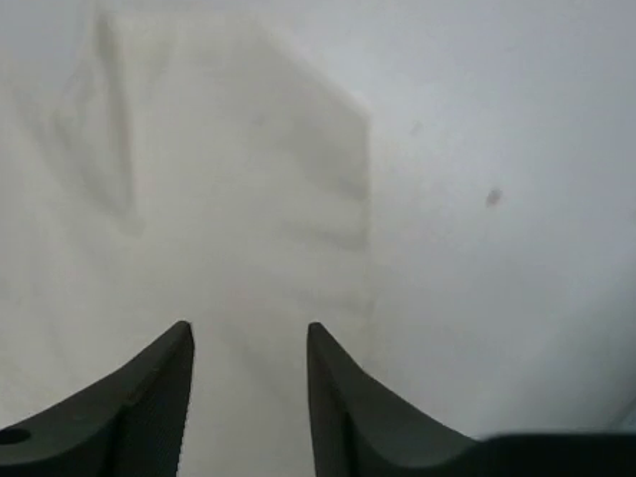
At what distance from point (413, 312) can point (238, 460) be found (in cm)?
13.0

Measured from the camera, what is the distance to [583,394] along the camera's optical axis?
30.4 centimetres

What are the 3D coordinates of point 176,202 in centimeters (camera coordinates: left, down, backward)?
(8.0, -2.0, -31.3)

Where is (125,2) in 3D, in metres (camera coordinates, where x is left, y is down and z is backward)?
(0.108, -0.132, -0.313)

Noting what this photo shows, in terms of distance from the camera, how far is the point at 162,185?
1.028 feet

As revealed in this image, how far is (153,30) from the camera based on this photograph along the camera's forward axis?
1.024ft

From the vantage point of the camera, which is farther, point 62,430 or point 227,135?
point 227,135

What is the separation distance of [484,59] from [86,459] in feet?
0.956

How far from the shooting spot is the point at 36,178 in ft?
1.044

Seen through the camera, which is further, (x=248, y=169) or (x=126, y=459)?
(x=248, y=169)

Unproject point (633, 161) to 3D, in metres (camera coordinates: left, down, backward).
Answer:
(-0.160, -0.039, -0.301)

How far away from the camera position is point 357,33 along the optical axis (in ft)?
1.008

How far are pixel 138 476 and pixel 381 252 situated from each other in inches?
9.16

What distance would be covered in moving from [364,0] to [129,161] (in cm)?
15.5

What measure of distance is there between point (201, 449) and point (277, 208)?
145 millimetres

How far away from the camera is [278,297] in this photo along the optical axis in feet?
1.020

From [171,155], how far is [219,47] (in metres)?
0.064

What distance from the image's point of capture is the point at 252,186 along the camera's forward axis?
31.1 cm

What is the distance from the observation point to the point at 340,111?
0.308 metres

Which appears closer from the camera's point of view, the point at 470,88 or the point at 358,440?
the point at 358,440

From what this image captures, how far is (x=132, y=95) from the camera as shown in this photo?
31.4cm
